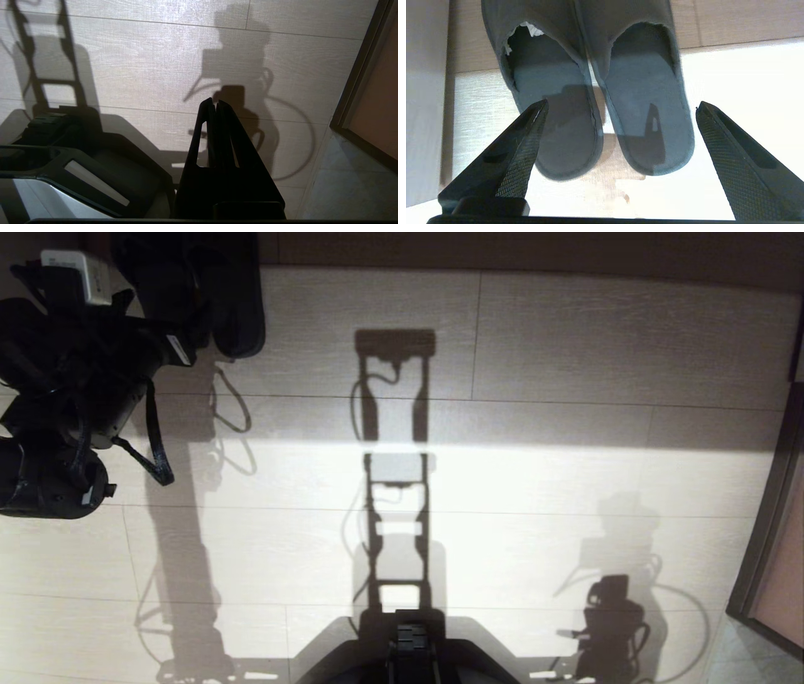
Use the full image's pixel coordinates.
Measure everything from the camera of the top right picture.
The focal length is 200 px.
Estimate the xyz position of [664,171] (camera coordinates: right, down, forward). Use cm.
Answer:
(6.4, 6.3, 22.2)

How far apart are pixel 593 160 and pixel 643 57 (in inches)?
5.39

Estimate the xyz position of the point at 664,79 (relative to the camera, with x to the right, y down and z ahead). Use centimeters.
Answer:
(6.8, -4.1, 23.8)

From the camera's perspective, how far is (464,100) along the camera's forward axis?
0.814 feet

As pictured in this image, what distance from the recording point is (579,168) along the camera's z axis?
230 mm

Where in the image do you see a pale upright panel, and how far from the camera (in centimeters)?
(425,94), 19.9 centimeters

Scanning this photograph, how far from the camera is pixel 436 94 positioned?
0.706 feet

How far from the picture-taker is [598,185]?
22.6 cm

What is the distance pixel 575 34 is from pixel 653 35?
0.10m

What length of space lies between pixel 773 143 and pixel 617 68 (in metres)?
0.19

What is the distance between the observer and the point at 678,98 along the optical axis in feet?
0.77

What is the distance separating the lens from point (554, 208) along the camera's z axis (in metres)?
0.23

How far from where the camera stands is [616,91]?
24.0cm

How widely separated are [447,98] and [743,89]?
0.35 metres

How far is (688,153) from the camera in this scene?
0.733 feet
